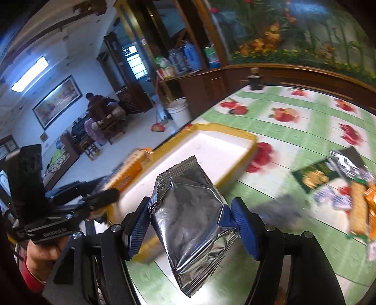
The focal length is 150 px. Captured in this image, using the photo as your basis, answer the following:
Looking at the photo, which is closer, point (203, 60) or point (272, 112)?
point (272, 112)

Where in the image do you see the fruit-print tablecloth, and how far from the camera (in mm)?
(293, 131), 271 mm

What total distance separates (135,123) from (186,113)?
73.43 inches

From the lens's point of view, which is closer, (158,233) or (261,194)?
(158,233)

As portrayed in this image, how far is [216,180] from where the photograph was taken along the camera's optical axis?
0.259 metres

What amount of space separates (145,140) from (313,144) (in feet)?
7.622

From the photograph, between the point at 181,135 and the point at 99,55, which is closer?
the point at 181,135

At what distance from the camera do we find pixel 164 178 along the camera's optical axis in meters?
0.129

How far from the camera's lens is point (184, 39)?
1400 millimetres

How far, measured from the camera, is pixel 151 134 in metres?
2.359

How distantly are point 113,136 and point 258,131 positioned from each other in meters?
3.366

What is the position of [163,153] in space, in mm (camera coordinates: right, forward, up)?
(-71, 352, 20)

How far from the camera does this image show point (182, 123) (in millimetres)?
2027

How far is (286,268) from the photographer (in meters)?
0.114

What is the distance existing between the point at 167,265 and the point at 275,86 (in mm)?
692

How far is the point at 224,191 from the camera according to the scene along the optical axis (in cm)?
23.1

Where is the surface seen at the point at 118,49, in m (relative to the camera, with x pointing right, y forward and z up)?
(-1.820, 2.447, 2.804)

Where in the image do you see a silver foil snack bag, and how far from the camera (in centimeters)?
(190, 211), 10.2 centimeters

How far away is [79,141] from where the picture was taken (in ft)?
10.993
